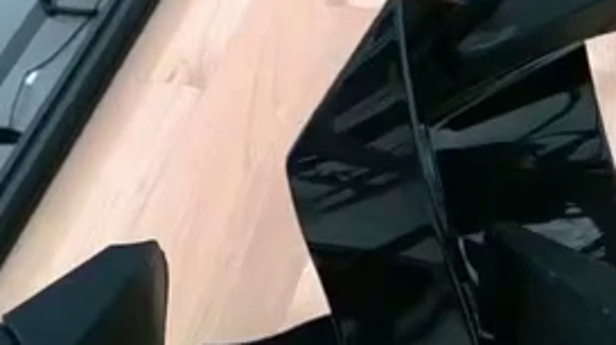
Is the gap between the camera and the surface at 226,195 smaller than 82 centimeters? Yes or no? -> Yes
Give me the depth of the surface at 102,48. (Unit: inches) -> About 16.5 inches
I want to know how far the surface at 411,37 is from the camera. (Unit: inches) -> About 4.5 inches
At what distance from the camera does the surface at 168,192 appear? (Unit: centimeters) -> About 37.1 centimeters
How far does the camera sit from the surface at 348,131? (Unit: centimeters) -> About 11.5 centimeters
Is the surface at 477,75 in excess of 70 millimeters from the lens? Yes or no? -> Yes
